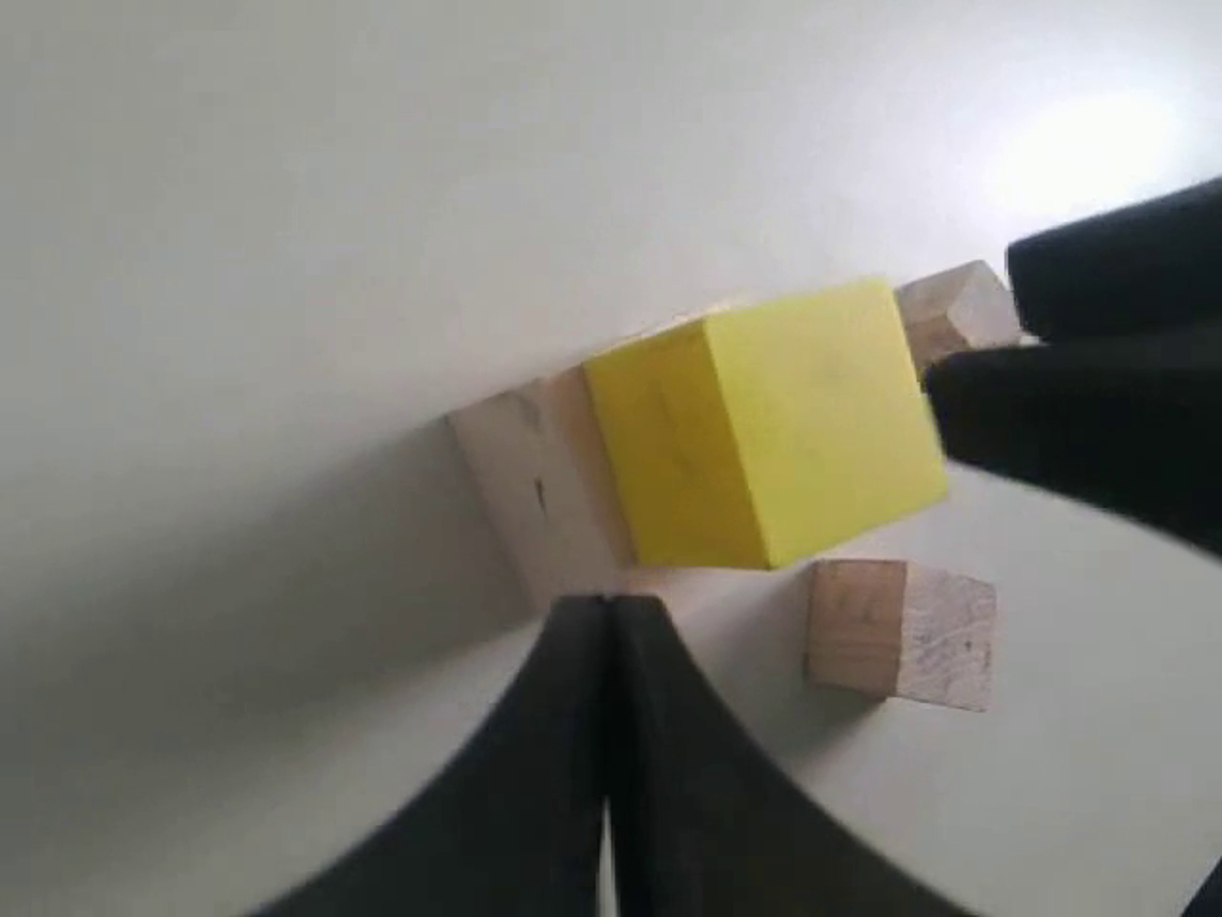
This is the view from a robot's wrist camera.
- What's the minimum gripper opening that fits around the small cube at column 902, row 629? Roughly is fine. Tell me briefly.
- About 0.05 meters, judging by the image.
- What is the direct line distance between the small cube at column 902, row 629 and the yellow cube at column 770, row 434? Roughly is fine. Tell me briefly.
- Just about 0.16 meters.
